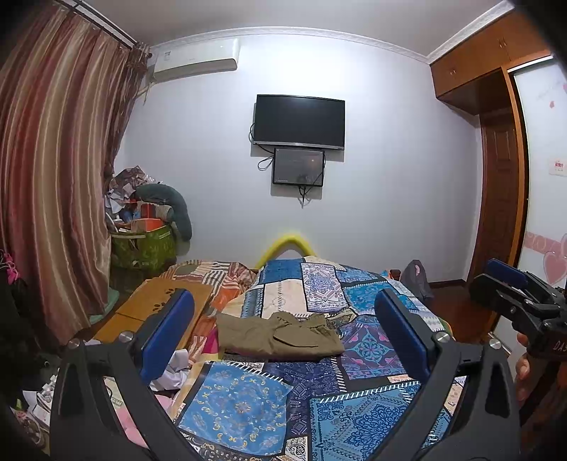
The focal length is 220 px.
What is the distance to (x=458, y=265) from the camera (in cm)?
191.4

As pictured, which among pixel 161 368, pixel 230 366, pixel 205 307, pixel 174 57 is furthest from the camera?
pixel 174 57

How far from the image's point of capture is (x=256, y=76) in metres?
1.57

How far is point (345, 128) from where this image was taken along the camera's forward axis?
160.3cm

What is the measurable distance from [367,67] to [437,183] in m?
1.31

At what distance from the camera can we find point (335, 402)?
31.2 cm

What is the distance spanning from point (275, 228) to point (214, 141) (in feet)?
2.99

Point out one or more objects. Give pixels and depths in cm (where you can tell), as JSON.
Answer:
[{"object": "lap tray", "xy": [156, 309]}, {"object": "curtain", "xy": [53, 177]}, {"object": "bin", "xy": [144, 248], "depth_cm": 137.3}, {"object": "bed", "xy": [354, 408], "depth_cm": 28.3}]

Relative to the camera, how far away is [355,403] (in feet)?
0.98

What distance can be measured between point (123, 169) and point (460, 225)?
11.478ft

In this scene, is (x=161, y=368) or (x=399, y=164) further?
(x=399, y=164)

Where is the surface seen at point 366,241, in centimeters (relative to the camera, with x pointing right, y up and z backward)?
(72.9, -11.4, -185.0)

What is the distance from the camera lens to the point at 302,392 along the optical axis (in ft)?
1.19

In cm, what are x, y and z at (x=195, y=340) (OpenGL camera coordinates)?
(-30.8, -38.6, -63.8)

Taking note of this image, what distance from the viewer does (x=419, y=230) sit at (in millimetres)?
1831

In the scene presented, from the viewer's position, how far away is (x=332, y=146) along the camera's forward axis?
1630 millimetres

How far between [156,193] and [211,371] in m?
1.62

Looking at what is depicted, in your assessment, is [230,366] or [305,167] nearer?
[230,366]
